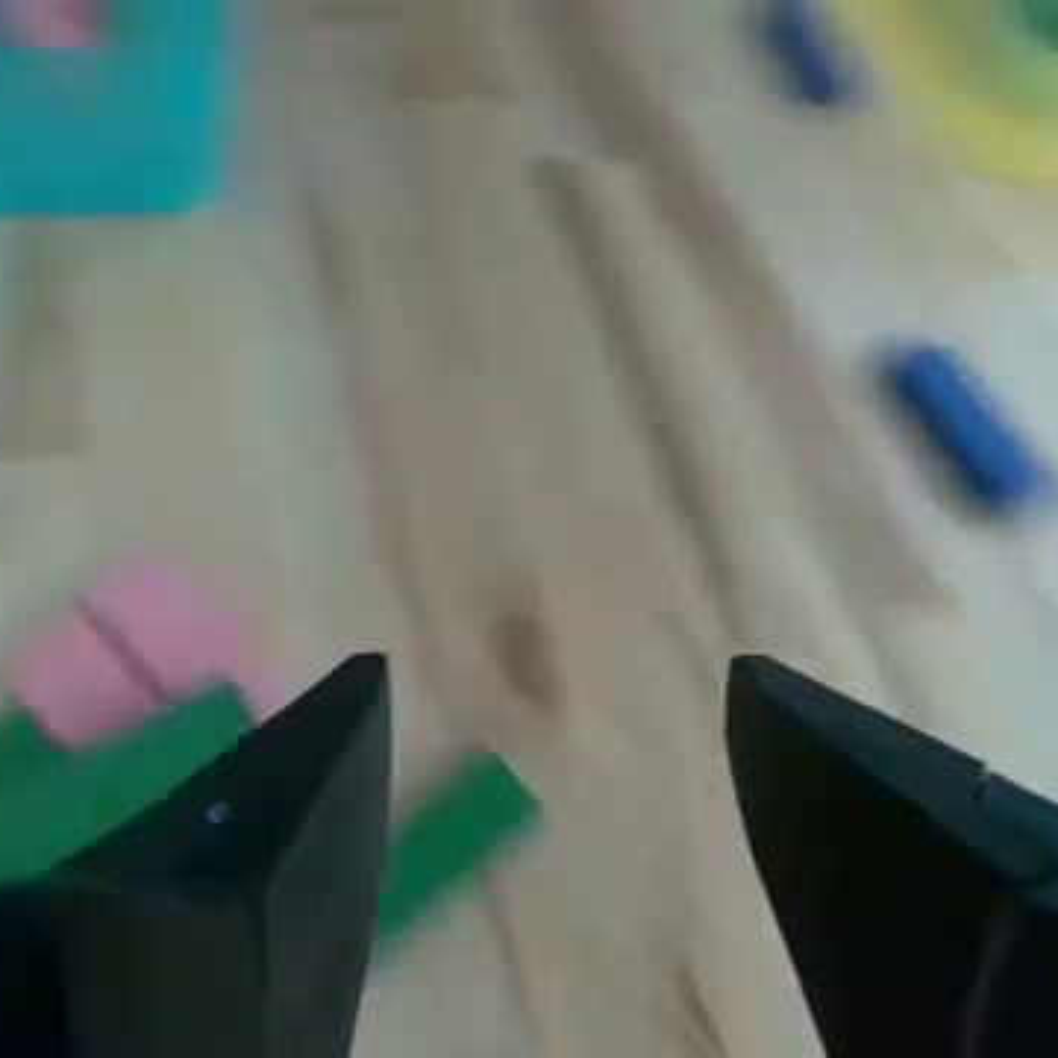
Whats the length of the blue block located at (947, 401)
It's 7 centimetres long.

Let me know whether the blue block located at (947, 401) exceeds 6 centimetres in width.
no

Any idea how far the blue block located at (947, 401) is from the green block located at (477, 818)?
roughly 24 centimetres

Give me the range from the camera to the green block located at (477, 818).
Depth: 24 centimetres.

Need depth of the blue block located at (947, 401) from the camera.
The depth is 35 centimetres.

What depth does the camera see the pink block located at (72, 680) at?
Its depth is about 24 centimetres.

